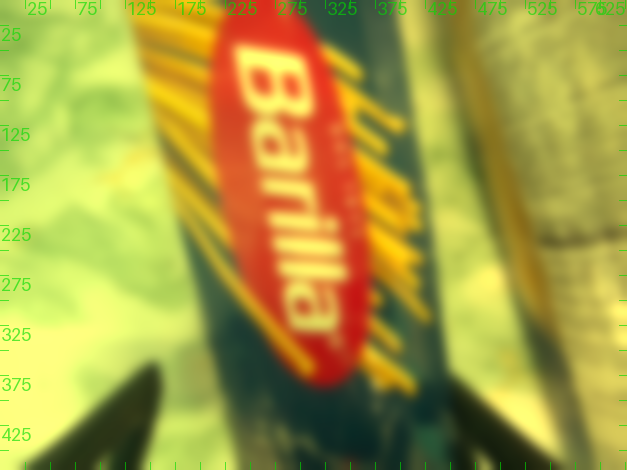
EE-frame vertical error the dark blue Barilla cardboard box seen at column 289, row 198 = 65 mm up
